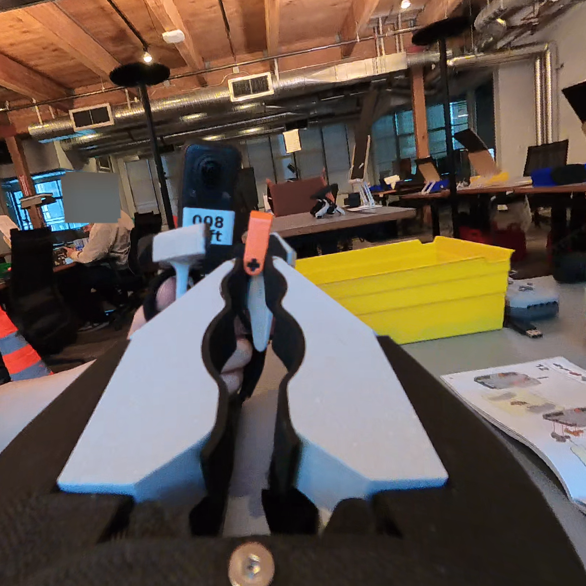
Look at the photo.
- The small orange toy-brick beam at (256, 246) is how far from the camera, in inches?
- Somewhere near 5.4 in.
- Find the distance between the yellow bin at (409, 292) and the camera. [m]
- Estimated at 0.503 m.
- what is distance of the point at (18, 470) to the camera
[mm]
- Depth: 62 mm.
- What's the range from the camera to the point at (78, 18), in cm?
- Roughly 461.0 cm from the viewpoint.
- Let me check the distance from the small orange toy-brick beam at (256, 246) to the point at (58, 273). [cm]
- That's roughly 357.6 cm.
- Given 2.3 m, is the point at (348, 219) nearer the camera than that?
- Yes
